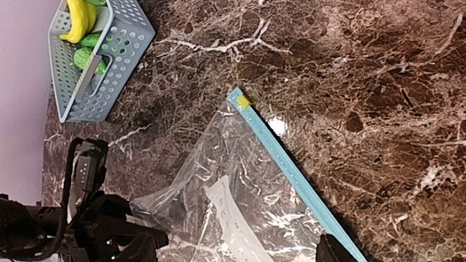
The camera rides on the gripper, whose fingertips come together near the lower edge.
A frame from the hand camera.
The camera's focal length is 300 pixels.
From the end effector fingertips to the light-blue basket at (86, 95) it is 41.0 cm.
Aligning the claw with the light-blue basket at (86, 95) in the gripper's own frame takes 23.0 cm left and 9.7 cm down.
